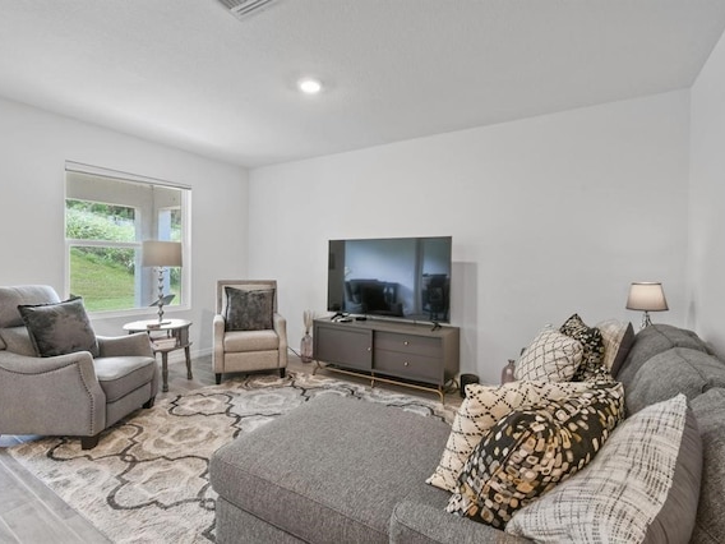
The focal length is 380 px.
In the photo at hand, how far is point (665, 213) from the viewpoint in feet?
9.53

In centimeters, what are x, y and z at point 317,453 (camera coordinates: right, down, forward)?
(-17, 67, 141)

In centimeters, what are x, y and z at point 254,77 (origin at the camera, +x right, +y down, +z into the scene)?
(-75, -135, 262)

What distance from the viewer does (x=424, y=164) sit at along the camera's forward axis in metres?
3.90

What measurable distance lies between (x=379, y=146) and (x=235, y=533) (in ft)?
12.1

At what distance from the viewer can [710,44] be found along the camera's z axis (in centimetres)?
226

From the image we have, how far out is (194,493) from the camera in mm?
1924

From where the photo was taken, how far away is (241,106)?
3114mm

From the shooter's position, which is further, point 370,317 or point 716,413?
point 370,317

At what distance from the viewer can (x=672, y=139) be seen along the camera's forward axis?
9.42ft

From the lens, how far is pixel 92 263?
3.73 m

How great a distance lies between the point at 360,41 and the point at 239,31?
2.25ft

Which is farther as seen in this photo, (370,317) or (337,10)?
(370,317)

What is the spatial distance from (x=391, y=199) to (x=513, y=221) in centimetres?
127

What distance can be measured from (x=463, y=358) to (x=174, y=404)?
260 cm

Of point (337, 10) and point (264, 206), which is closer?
point (337, 10)

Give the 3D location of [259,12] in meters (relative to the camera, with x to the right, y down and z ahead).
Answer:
(-0.53, -1.33, 1.93)

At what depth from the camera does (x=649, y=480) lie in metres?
0.77

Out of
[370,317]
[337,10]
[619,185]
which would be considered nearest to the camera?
[337,10]

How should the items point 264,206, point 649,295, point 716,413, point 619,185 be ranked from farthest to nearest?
point 264,206, point 619,185, point 649,295, point 716,413

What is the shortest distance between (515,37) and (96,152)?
371cm

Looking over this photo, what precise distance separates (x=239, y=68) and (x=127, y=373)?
2.20 meters

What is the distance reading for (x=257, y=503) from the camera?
130cm
